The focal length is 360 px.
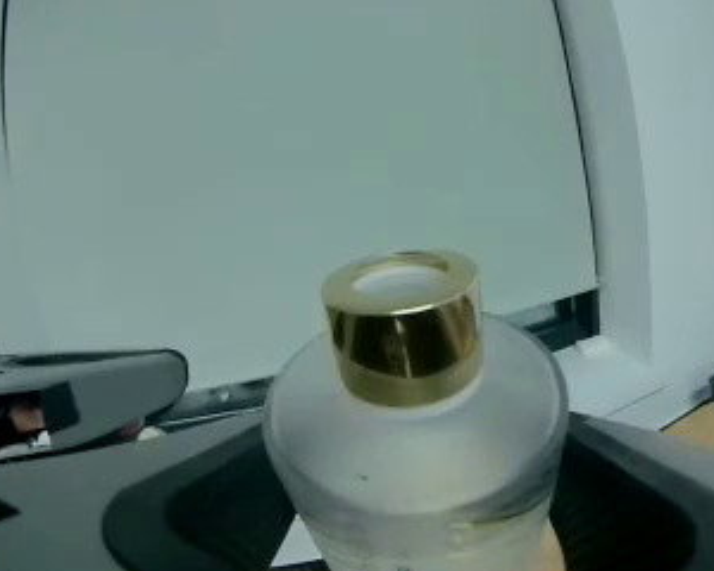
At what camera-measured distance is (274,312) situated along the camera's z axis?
0.971 meters

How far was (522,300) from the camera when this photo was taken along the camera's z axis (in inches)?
40.01

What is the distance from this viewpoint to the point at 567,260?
0.999 m

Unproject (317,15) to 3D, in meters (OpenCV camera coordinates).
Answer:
(-0.129, -0.692, 0.790)

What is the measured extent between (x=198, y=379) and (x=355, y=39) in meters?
1.012

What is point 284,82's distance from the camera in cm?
83.0

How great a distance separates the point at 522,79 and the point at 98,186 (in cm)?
121.3

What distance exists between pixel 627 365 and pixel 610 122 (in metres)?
0.773

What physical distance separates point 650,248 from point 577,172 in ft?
1.066

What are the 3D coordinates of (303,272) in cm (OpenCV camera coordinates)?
(-14.0, -3.3, 95.1)

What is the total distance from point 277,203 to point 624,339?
1141mm

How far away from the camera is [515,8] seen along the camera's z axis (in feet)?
2.630

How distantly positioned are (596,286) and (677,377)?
42.2 cm

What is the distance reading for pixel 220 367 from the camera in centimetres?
99.7

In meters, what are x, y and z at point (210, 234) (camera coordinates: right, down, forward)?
(-0.377, -0.123, 0.911)

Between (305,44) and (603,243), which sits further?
(603,243)

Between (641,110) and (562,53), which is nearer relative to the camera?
(641,110)

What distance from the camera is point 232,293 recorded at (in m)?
0.951

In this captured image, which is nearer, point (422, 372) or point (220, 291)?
point (422, 372)

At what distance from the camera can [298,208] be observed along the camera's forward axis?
2.988 feet

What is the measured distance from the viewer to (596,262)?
3.322 ft
